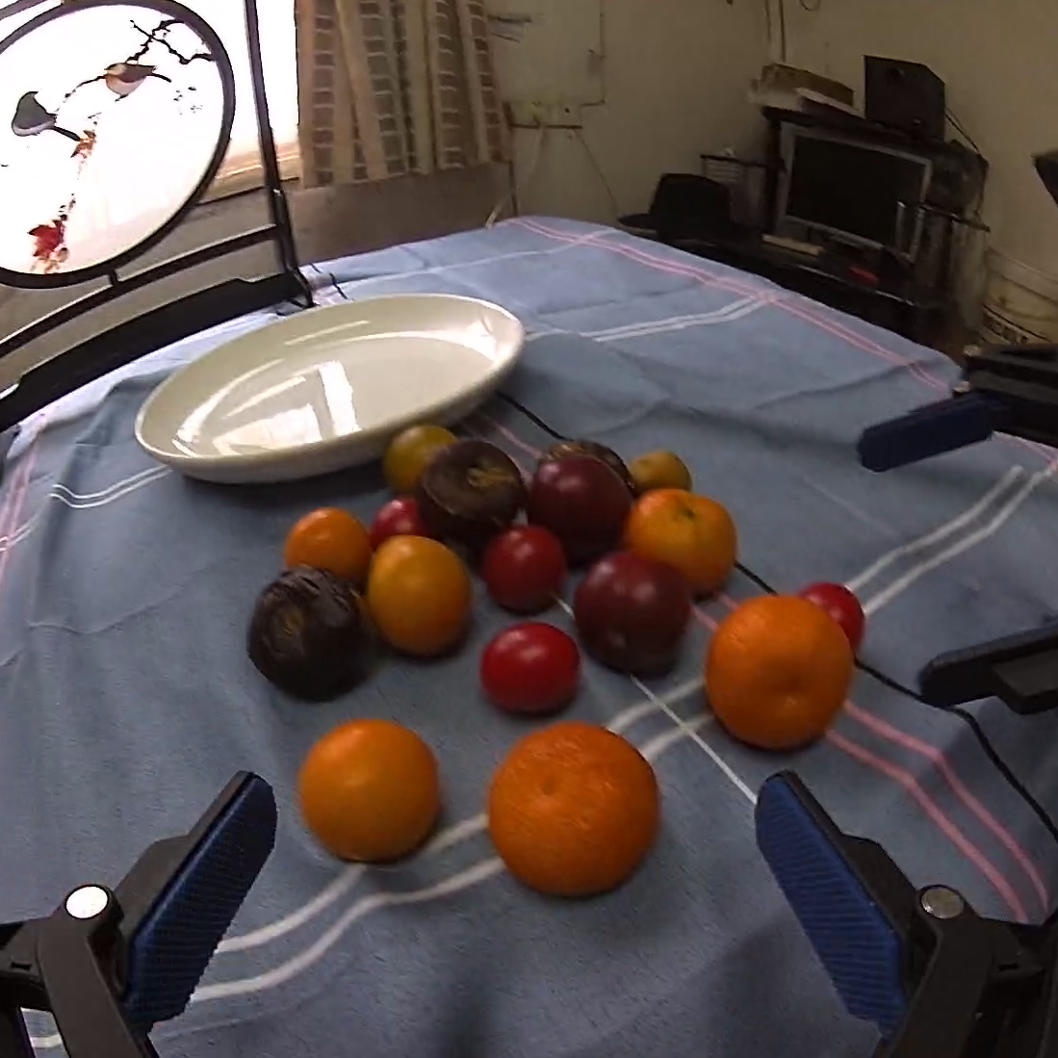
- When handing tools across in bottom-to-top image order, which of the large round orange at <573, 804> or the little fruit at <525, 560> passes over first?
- The large round orange
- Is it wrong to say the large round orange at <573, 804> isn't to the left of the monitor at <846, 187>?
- Yes
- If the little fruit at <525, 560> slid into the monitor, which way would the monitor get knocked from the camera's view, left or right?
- Right
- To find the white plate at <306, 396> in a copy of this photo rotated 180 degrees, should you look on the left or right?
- Right
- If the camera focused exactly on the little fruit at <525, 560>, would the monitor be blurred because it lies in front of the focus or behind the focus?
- Behind the focus
